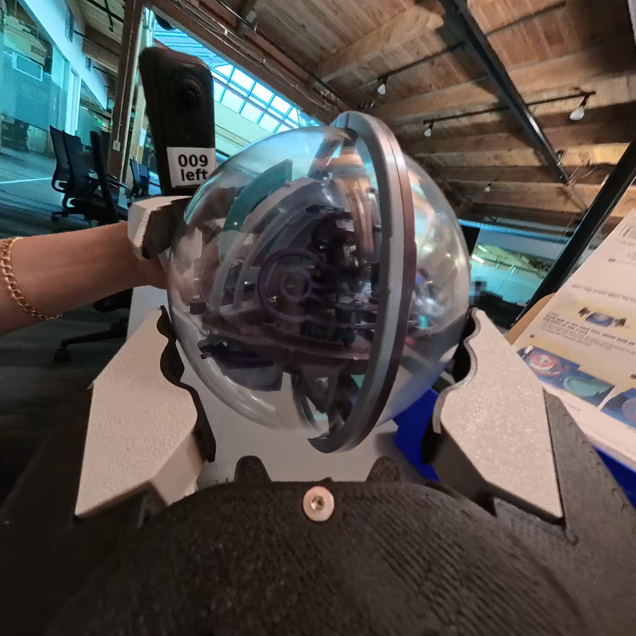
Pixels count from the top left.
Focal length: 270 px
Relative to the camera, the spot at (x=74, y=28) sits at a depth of 190.1 in.
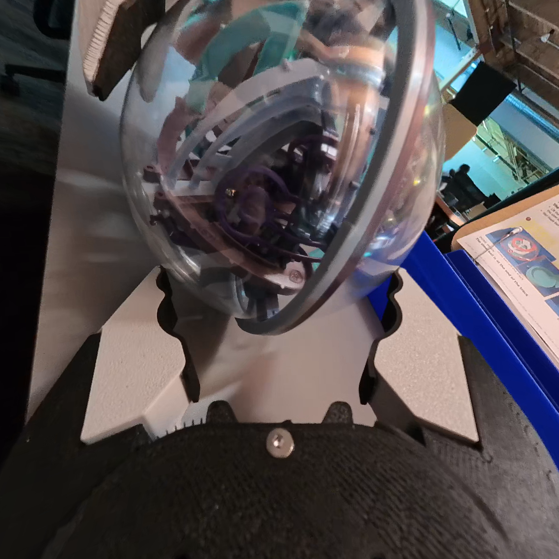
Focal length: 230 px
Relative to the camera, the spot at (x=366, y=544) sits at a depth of 1.5 in.
